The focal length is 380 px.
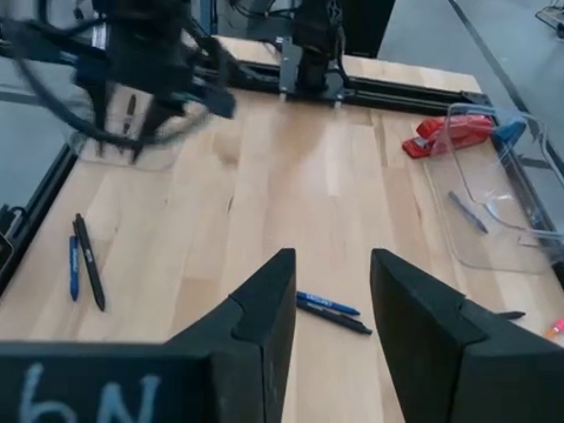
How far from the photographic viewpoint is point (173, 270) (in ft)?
1.553

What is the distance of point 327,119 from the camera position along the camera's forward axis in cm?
70.6

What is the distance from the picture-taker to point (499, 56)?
9.423 feet

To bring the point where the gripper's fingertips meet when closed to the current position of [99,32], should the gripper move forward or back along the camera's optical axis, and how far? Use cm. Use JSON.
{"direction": "forward", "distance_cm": 19.3}

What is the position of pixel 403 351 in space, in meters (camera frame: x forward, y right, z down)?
(0.082, 0.026, 0.030)

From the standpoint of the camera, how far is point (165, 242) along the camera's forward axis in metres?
0.496

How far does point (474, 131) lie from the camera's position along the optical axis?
68.7cm

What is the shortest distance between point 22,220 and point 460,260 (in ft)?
1.911

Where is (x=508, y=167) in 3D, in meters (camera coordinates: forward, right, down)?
(0.677, 0.410, -0.080)

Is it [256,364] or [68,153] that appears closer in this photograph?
[256,364]

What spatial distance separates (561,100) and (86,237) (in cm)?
314.1

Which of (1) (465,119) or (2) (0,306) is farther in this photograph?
(1) (465,119)

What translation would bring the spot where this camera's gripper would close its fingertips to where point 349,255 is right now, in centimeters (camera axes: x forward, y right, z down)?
(41.1, 7.9, 4.2)

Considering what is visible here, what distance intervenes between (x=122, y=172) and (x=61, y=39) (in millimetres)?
283

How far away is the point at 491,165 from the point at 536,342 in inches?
28.16

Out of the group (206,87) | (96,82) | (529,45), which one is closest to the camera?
(96,82)

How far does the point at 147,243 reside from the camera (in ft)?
1.613

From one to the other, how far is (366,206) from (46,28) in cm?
44.1

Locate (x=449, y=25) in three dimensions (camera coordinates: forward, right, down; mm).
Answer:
(3118, 1395, -1551)

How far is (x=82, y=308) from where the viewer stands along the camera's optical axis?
0.430 metres

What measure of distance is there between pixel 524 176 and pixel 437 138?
16.7cm

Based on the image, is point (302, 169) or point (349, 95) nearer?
point (302, 169)

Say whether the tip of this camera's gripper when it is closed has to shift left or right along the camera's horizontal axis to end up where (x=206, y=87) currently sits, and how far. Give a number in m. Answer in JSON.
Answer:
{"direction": "left", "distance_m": 0.084}

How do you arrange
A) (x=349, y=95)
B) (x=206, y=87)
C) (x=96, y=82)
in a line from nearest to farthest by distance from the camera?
1. (x=96, y=82)
2. (x=206, y=87)
3. (x=349, y=95)

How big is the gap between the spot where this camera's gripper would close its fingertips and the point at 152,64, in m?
0.245

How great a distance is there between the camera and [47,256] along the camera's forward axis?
464 mm

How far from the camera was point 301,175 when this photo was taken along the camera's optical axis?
0.604 meters
